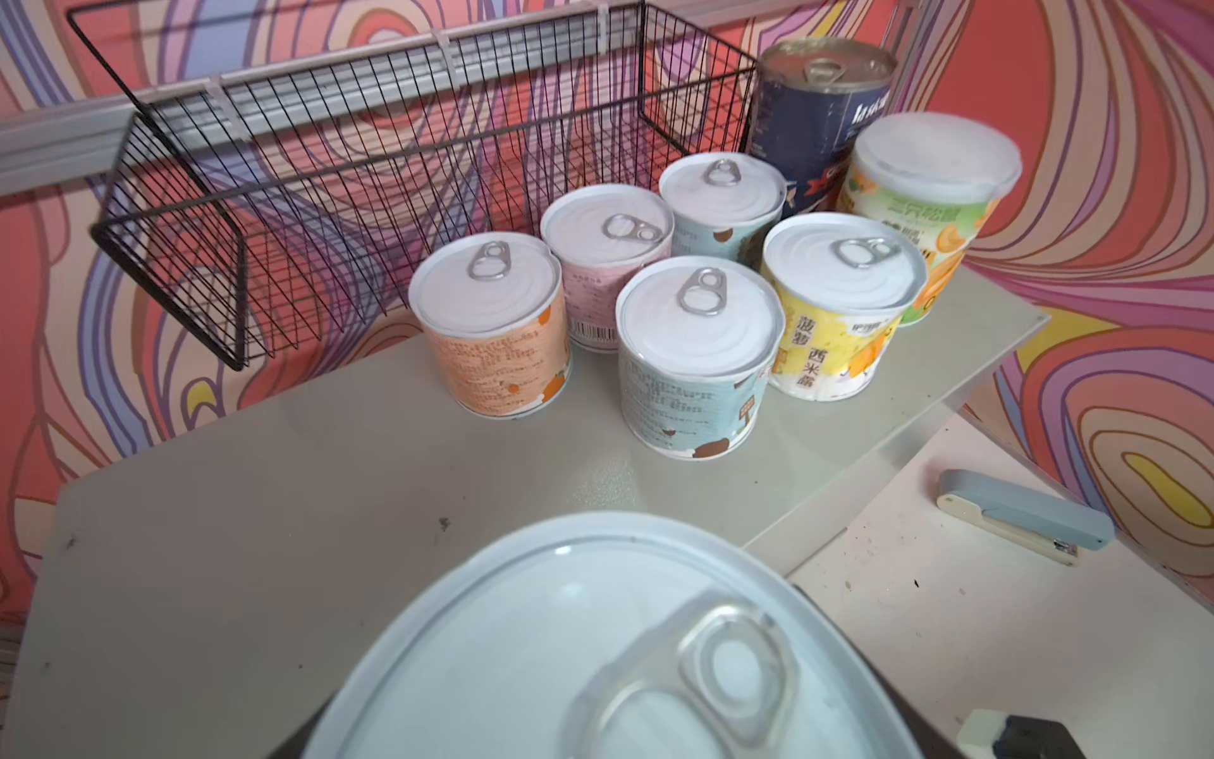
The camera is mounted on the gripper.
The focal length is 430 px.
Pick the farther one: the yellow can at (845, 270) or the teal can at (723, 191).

The teal can.

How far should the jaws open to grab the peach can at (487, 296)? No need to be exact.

~7 centimetres.

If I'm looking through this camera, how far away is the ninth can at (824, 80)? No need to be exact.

~23 centimetres.

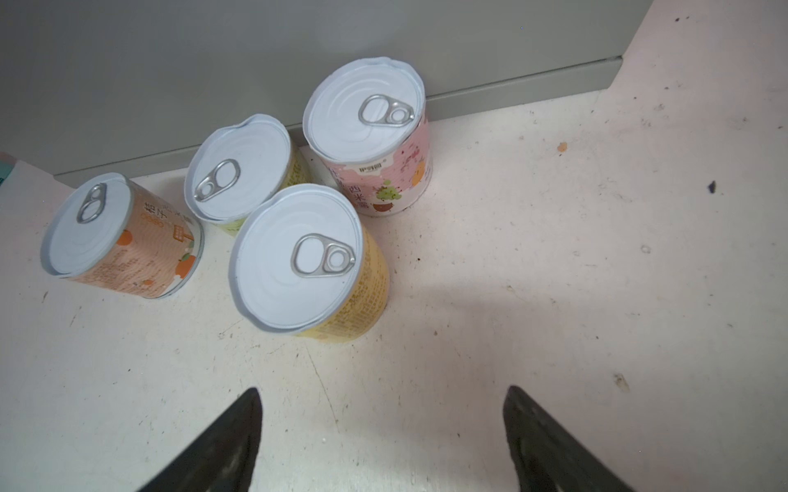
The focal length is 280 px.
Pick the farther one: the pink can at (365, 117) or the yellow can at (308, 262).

The pink can.

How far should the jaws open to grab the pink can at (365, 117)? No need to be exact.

~7 centimetres.

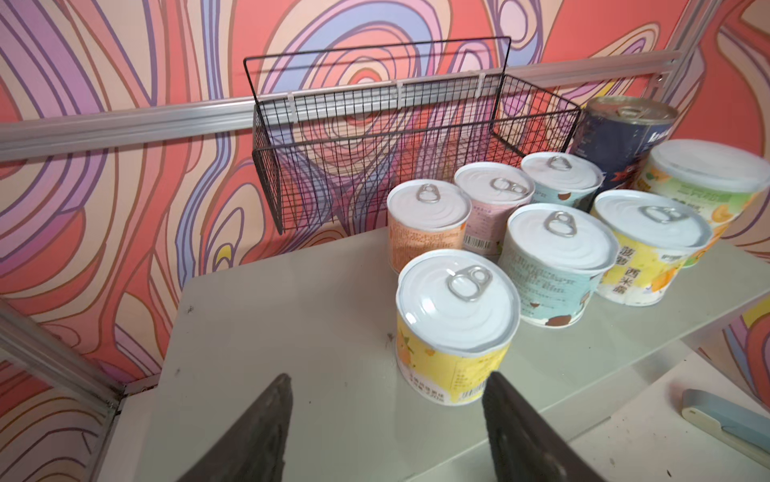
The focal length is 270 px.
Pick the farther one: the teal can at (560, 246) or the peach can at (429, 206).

The peach can.

